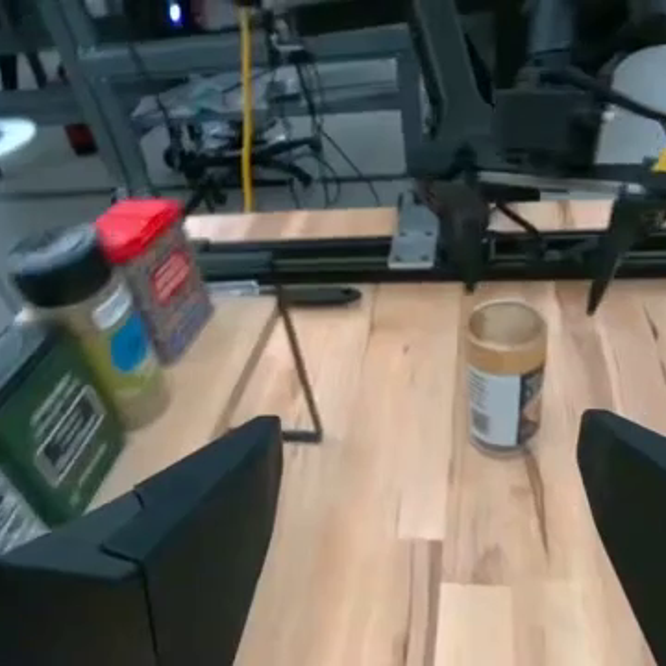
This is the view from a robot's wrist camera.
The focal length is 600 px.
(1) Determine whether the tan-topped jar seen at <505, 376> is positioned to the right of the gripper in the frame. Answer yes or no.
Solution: Yes
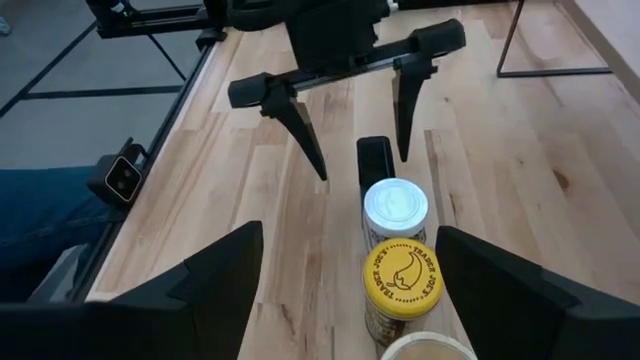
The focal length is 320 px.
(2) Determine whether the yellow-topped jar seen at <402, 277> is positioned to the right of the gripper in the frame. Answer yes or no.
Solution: Yes
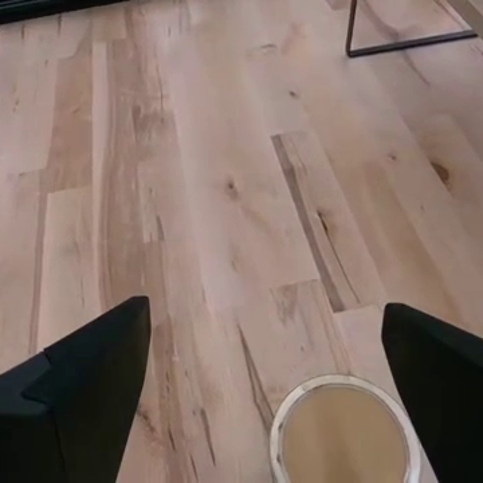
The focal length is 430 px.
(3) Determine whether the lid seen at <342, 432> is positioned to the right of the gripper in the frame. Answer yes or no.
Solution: Yes
